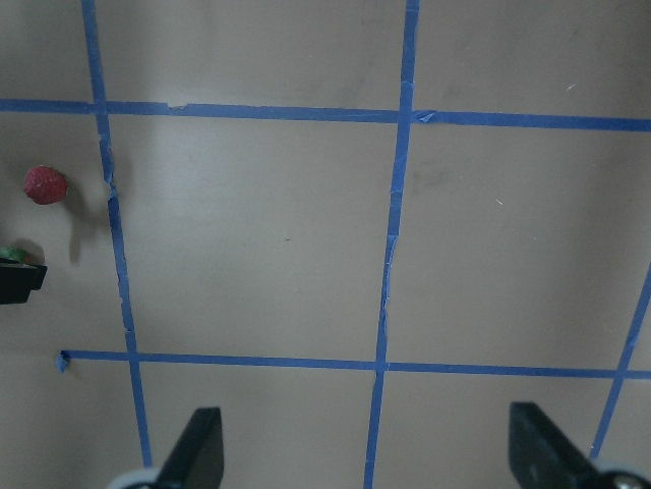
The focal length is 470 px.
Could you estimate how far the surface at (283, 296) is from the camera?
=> about 43.6 cm
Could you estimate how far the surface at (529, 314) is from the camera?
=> about 43.7 cm
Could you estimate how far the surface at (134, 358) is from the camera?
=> about 46.3 cm
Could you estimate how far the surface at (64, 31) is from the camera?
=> about 35.6 cm
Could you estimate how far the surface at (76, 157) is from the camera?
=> about 39.1 cm
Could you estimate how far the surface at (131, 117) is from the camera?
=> about 37.9 cm
